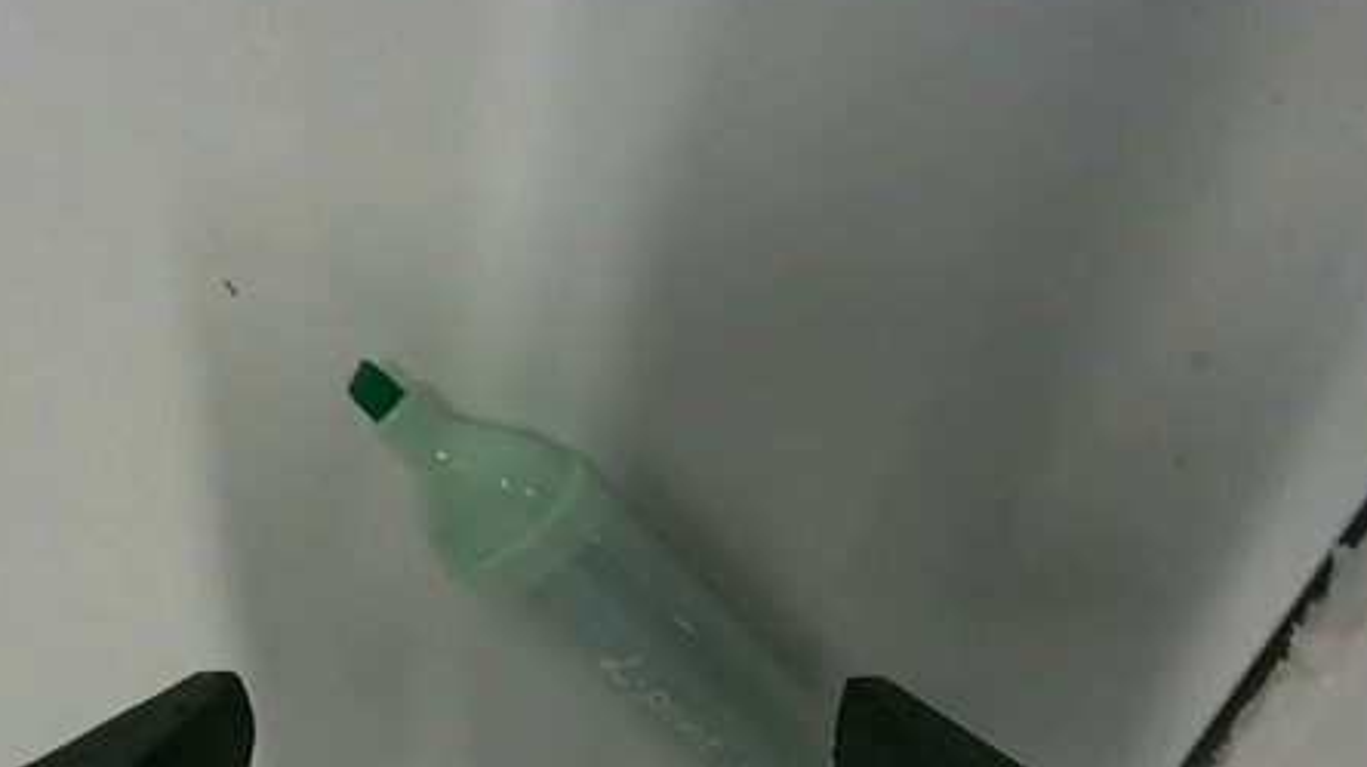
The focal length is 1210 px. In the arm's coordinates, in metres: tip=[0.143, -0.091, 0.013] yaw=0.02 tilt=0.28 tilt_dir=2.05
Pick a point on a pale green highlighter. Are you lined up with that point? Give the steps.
Pale green highlighter: at (531, 531)
Where the gripper would land: (547, 651)
Offset right in the image ≈ -0.002 m
Offset up in the image ≈ 0.020 m
Image right, in the arm's axes = (cos(yaw), sin(yaw)) = (cos(0.02), sin(0.02)) = (1.000, 0.020)
Image up, in the arm's axes = (-sin(yaw), cos(yaw)) = (-0.020, 1.000)
Move = offset right × image right + offset up × image up = -0.002 × (1.000, 0.020) + 0.020 × (-0.020, 1.000) = (-0.002, 0.020) m
Goal = tip + move = (0.143, -0.091) + (-0.002, 0.020) = (0.141, -0.071) m
Length of the move = √((-0.002)² + 0.020²) = 0.02010 m
Lined up (within 0.02 m)? 0.02010 ≥ 0.02, so no
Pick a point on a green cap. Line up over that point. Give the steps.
Green cap: at (374, 392)
Where the gripper would land: (547, 651)
Offset right in the image ≈ -0.019 m
Offset up in the image ≈ 0.036 m
Image right, in the arm's axes = (cos(yaw), sin(yaw)) = (cos(0.02), sin(0.02)) = (1.000, 0.020)
Image up, in the arm's axes = (-sin(yaw), cos(yaw)) = (-0.020, 1.000)
Move = offset right × image right + offset up × image up = -0.019 × (1.000, 0.020) + 0.036 × (-0.020, 1.000) = (-0.020, 0.036) m
Goal = tip + move = (0.143, -0.091) + (-0.020, 0.036) = (0.123, -0.055) m
Length of the move = √((-0.020)² + 0.036²) = 0.041 m
Lined up before the move (within 0.02 m)? 0.041 ≥ 0.02, so no
